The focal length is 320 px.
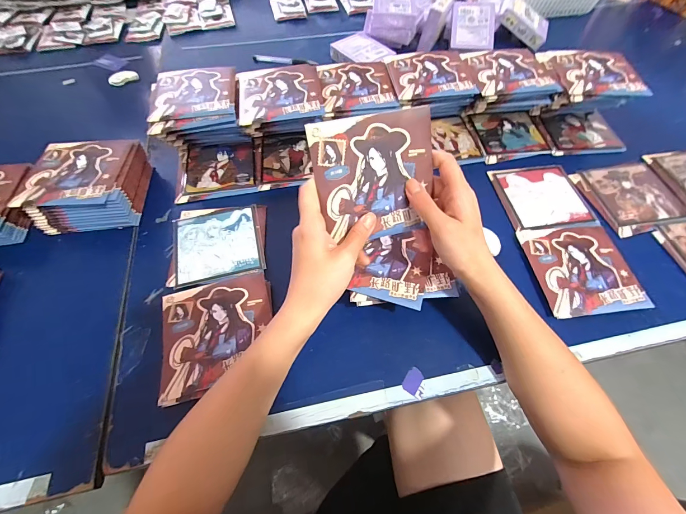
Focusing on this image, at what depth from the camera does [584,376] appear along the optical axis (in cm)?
29.0

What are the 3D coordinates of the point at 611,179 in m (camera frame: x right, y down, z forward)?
(0.401, -0.117, 0.475)

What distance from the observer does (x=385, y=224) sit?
32.8 centimetres

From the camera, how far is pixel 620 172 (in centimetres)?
48.4

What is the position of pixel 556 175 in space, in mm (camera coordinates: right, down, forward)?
(324, -124, 483)

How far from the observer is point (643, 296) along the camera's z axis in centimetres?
37.3

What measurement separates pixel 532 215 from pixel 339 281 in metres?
0.318

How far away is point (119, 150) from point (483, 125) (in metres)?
0.571

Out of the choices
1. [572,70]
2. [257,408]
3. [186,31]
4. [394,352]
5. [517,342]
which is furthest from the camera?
[186,31]

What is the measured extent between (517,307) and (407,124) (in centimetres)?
20.3

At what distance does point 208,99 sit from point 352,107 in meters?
0.208

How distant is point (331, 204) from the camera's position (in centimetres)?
31.0

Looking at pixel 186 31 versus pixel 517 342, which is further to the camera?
pixel 186 31

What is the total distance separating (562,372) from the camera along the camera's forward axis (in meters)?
0.287

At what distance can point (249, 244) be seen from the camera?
1.367ft

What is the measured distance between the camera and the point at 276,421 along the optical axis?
0.993ft

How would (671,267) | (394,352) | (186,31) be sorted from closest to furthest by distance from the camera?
(394,352), (671,267), (186,31)

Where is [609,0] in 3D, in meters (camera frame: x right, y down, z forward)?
(0.696, -0.673, 0.833)

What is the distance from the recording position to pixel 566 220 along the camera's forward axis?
438 mm

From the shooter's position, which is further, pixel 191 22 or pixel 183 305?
pixel 191 22

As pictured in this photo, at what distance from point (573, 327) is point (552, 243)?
0.365 feet

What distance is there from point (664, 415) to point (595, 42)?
114.8 cm
